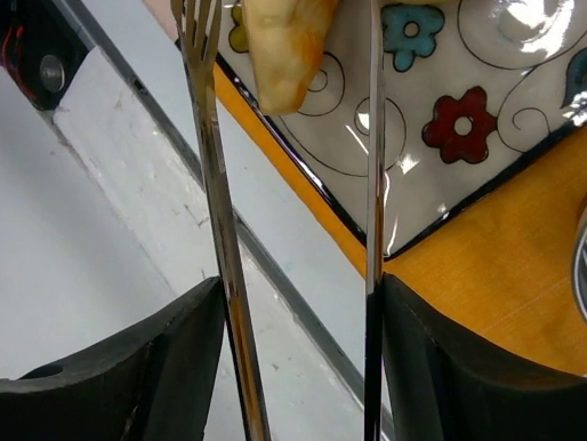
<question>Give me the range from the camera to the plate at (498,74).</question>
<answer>8.4 inches</answer>
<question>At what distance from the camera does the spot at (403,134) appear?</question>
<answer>9.6 inches</answer>
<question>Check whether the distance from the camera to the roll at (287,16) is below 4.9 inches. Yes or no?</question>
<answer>no</answer>
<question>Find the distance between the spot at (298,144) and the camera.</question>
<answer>10.6 inches</answer>
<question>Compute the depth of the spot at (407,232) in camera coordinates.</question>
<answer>9.8 inches</answer>
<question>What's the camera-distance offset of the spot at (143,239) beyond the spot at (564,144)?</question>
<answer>6.8 inches</answer>
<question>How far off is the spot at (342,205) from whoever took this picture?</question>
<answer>10.4 inches</answer>
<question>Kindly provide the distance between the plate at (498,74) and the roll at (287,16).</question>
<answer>4.1 inches</answer>
